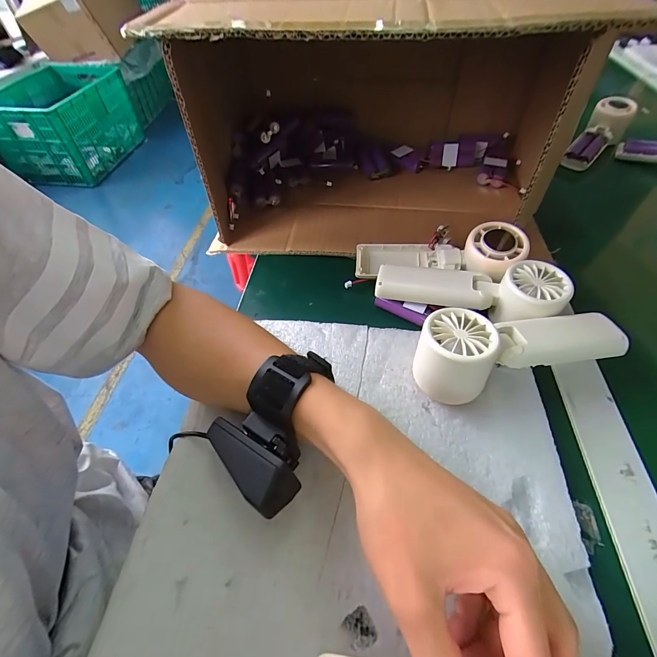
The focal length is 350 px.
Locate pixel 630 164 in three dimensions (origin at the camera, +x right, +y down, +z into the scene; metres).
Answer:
(0.478, -0.260, 0.522)

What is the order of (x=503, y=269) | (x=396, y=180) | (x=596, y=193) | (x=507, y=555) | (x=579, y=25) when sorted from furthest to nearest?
(x=596, y=193), (x=396, y=180), (x=503, y=269), (x=579, y=25), (x=507, y=555)

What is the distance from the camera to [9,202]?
0.20 meters

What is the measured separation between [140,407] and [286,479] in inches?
41.94

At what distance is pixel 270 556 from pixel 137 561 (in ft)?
0.27

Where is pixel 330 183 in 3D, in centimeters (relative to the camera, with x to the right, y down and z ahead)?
(0.3, -20.3, 46.8)

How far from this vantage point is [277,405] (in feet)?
0.70

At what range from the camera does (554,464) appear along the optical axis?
246 mm

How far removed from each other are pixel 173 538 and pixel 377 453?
0.15 metres

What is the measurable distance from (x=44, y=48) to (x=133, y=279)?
2664mm

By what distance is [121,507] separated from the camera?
36.4 centimetres

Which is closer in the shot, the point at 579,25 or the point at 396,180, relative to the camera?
the point at 579,25

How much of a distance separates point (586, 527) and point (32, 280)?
377mm

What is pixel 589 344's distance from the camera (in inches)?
10.51

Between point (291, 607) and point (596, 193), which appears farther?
point (596, 193)

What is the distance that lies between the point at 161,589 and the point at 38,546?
0.08 metres

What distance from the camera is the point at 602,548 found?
0.744 ft

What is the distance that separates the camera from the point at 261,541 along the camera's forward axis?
0.23m

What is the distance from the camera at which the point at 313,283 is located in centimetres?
38.2

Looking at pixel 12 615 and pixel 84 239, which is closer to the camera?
pixel 12 615

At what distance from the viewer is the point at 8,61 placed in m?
1.86

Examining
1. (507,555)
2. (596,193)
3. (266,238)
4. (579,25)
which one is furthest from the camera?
(596,193)

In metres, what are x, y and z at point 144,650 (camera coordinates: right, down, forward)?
(-0.098, 0.171, 0.197)
